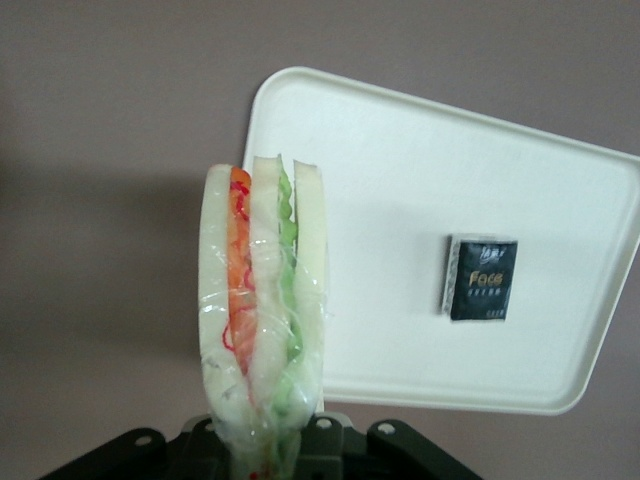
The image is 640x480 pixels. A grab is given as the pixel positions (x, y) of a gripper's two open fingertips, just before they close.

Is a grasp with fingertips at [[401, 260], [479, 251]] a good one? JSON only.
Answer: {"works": false, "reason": "finger_hits_object"}

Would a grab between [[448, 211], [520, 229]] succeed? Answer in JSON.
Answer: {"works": false, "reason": "slips"}

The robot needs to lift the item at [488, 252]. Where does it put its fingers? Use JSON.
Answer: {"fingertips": [[432, 264], [514, 278]]}

